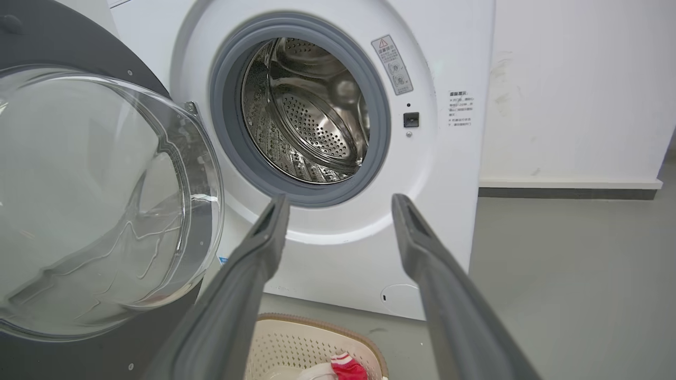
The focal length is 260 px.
> the spot at (538, 337) further from lens than the spot at (251, 265)
Yes.
> What's the depth of the spot at (576, 113) in this frame? [cm] Round it.
About 79 cm.
> Taking depth into account, what's the distance between the spot at (387, 34) and the spot at (538, 337)? [cm] Round it.
About 67 cm.
